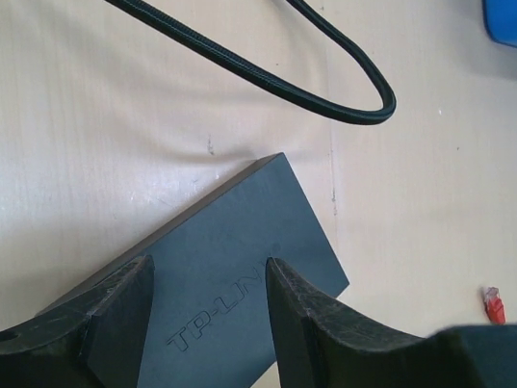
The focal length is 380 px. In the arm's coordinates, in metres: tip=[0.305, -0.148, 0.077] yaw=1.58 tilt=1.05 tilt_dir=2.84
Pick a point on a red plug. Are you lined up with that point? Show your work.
Red plug: pixel (494, 306)
Going straight down, the gripper lands at: (181, 262)
Gap right in the picture ≈ 0.345 m
Gap up in the picture ≈ -0.051 m
Picture right, in the arm's axes = (cos(yaw), sin(yaw)) = (cos(1.58), sin(1.58)) = (-0.009, 1.000)
Picture up, in the arm's axes = (-sin(yaw), cos(yaw)) = (-1.000, -0.009)
Move = gap right × picture right + gap up × picture up = 0.345 × (-0.009, 1.000) + (-0.051) × (-1.000, -0.009) = (0.048, 0.345) m
Goal = tip + move = (0.305, -0.148) + (0.048, 0.345) = (0.353, 0.197) m
Length of the move = √(0.048² + 0.345²) = 0.348 m
Lined up (within 0.02 m)? 0.348 ≥ 0.02, so no
